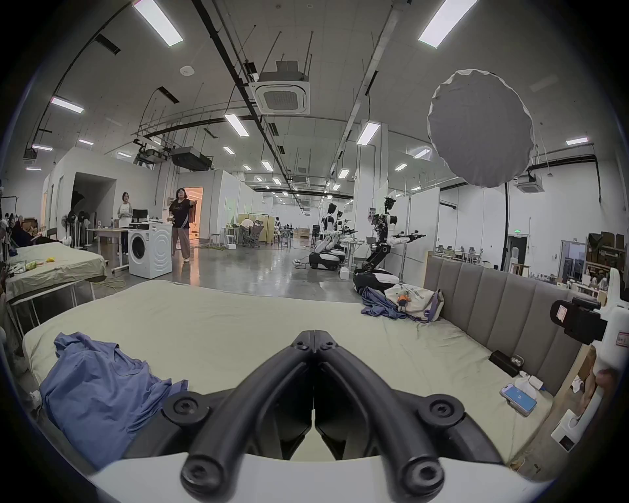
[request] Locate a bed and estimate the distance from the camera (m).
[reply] [238, 326], 0.7 m
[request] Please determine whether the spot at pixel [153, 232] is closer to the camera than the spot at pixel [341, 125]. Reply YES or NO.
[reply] YES.
